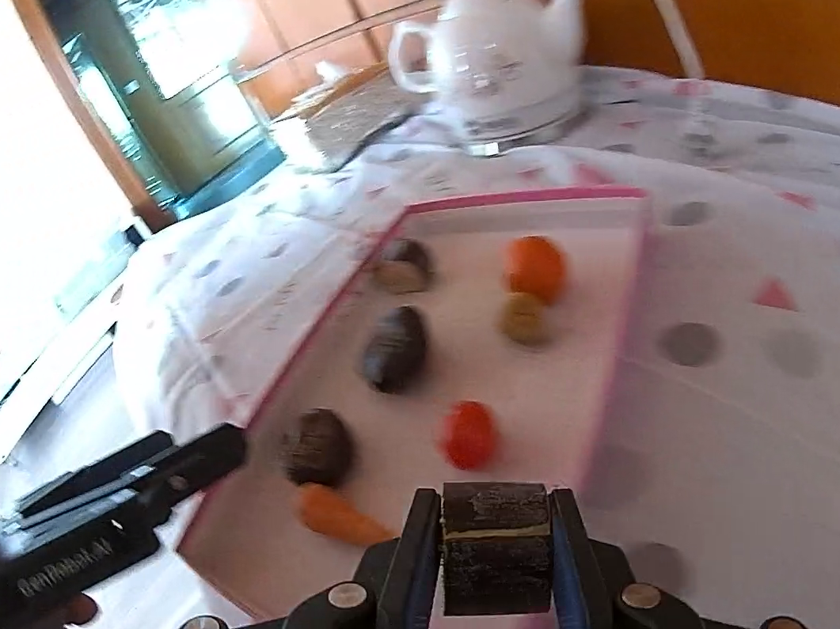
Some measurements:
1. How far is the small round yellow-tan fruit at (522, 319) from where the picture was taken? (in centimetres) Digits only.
24.8
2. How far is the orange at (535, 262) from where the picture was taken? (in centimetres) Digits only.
25.6
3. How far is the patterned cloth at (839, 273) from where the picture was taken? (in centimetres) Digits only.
23.2
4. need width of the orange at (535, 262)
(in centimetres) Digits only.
3.2
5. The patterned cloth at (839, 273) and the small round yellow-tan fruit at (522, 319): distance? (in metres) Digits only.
0.195
